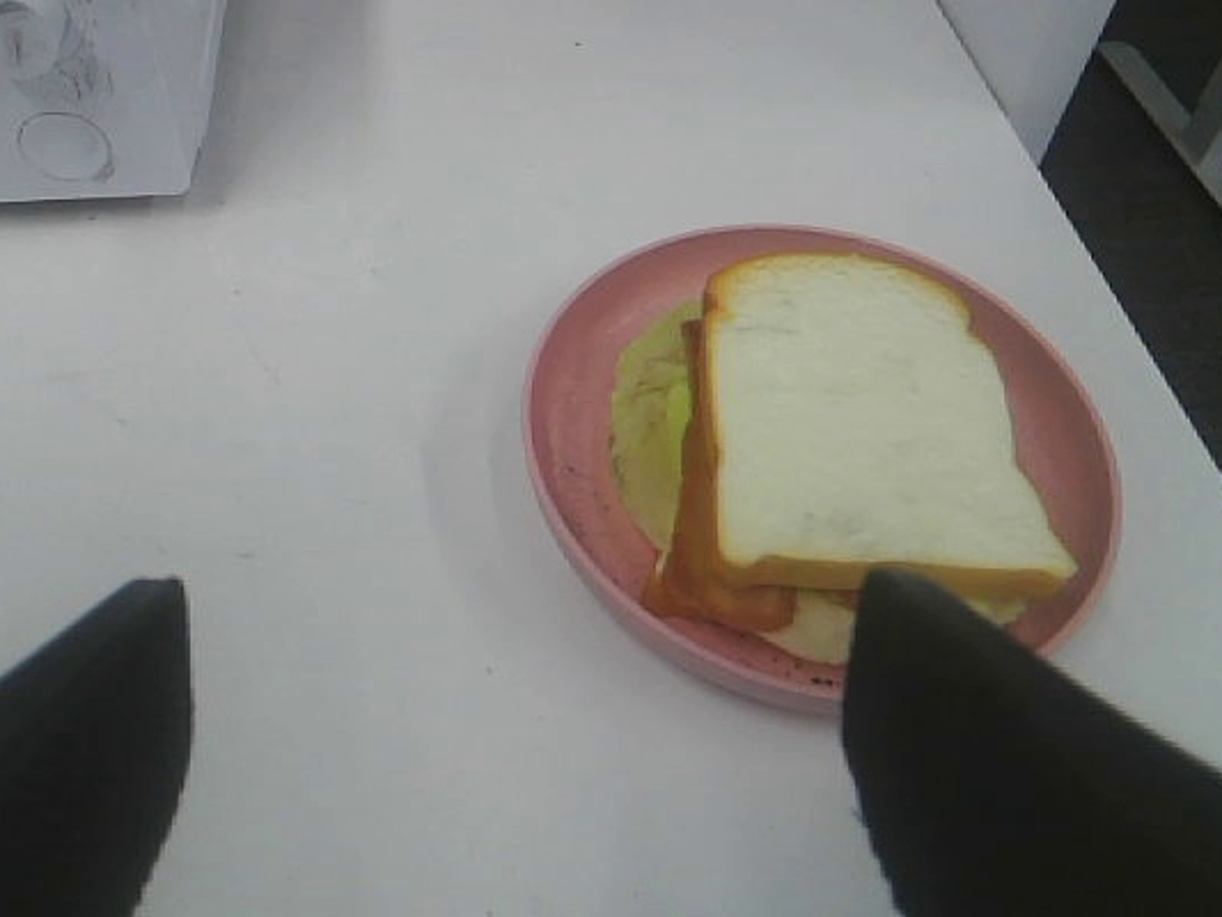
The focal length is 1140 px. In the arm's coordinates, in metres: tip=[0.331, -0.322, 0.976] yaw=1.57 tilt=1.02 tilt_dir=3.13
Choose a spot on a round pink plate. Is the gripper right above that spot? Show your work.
Round pink plate: pixel (567, 459)
Spot straight below the gripper: below the image
Error right in the image ≈ 0.030 m
Error up in the image ≈ 0.180 m
Image right, in the arm's axes = (cos(yaw), sin(yaw)) = (cos(1.57), sin(1.57)) = (0.001, 1.000)
Image up, in the arm's axes = (-sin(yaw), cos(yaw)) = (-1.000, 0.001)
Move = error right · image right + error up · image up = 0.030 · (0.001, 1.000) + 0.180 · (-1.000, 0.001) = (-0.180, 0.030) m
New position = tip + move = (0.331, -0.322) + (-0.180, 0.030) = (0.151, -0.292) m
Length of the move = √((-0.180)² + 0.030²) = 0.182 m
Lined up (within 0.02 m)? 0.182 ≥ 0.02, so no
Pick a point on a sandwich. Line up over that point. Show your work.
Sandwich: pixel (854, 429)
Spot straight below the gripper: below the image
Error right in the image ≈ 0.122 m
Error up in the image ≈ 0.164 m
Image right, in the arm's axes = (cos(yaw), sin(yaw)) = (cos(1.57), sin(1.57)) = (0.001, 1.000)
Image up, in the arm's axes = (-sin(yaw), cos(yaw)) = (-1.000, 0.001)
Move = error right · image right + error up · image up = 0.122 · (0.001, 1.000) + 0.164 · (-1.000, 0.001) = (-0.164, 0.122) m
New position = tip + move = (0.331, -0.322) + (-0.164, 0.122) = (0.167, -0.200) m
Length of the move = √((-0.164)² + 0.122²) = 0.204 m
Lined up to begin with (within 0.02 m)? 0.204 ≥ 0.02, so no
